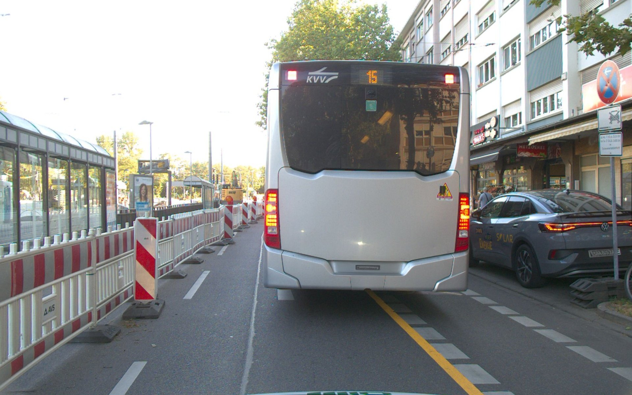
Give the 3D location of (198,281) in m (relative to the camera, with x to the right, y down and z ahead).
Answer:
(-2.16, 1.46, 9.39)

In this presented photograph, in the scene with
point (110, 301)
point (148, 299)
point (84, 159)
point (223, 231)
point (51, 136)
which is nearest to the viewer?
point (110, 301)

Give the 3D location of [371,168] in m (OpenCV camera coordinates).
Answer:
(0.59, -0.29, 6.32)

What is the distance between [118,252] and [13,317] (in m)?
2.83

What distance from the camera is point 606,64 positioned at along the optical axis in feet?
24.5

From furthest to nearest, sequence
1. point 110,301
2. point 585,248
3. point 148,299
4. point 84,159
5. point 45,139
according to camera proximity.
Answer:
point 84,159 → point 45,139 → point 585,248 → point 148,299 → point 110,301

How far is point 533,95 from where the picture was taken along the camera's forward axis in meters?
22.7

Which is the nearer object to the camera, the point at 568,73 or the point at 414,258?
the point at 414,258

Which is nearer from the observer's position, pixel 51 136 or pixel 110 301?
pixel 110 301

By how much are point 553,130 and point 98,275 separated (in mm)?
15058

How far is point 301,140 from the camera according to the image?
632 cm

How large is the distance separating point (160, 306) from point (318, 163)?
109 inches

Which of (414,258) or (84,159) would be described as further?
(84,159)

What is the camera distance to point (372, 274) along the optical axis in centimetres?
629

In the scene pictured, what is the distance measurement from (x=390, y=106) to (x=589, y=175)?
15517mm

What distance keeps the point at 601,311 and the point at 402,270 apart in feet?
9.75

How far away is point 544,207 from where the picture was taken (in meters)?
8.91

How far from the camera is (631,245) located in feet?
26.6

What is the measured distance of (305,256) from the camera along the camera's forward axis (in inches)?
247

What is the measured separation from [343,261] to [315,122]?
1599 mm

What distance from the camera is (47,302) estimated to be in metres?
4.43

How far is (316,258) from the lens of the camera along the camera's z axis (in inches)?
246

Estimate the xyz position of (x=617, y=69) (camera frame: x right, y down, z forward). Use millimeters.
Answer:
(4071, -1634, 7306)
